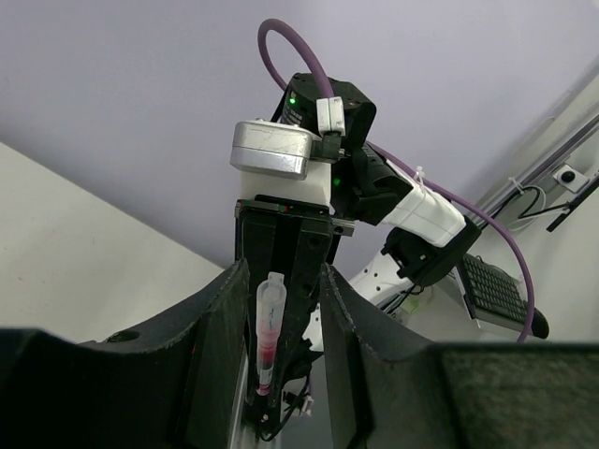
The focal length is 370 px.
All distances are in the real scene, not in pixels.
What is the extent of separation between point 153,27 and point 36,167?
0.363m

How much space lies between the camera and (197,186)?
813 mm

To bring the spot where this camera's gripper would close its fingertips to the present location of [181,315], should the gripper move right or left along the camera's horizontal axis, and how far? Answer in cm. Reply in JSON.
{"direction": "left", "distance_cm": 2.3}

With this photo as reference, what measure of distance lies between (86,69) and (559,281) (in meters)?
1.246

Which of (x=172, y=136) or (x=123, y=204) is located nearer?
(x=172, y=136)

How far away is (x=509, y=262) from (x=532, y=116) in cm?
39.4

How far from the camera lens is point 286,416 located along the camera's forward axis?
628 millimetres

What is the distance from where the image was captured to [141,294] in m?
0.660

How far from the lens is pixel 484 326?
70.0cm

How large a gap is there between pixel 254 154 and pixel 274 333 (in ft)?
0.297

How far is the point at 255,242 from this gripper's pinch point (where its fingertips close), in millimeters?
83

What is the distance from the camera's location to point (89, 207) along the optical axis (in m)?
0.738

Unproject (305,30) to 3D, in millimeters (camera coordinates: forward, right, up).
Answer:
(666, 14, 360)

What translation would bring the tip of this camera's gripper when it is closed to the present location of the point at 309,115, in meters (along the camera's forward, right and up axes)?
(0.106, 0.014, 0.095)

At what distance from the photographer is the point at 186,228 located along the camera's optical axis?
0.865m

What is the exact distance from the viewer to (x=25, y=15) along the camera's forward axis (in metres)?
0.651

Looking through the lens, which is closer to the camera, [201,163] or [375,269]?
[375,269]

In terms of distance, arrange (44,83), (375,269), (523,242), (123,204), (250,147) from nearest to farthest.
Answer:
(250,147) → (375,269) → (44,83) → (123,204) → (523,242)

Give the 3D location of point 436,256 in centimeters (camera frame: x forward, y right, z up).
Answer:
(51.4, 19.5, -4.2)

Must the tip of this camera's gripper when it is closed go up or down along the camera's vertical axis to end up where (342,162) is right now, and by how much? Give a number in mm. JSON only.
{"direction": "up", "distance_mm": 76}

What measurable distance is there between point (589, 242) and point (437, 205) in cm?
77.4

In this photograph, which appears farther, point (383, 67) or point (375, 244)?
point (375, 244)

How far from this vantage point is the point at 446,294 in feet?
3.111

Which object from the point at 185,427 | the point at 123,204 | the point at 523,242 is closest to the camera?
the point at 185,427

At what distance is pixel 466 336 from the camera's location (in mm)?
1026

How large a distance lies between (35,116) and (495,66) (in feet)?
3.023

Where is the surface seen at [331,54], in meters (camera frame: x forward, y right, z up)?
(0.687, 0.063, 0.325)
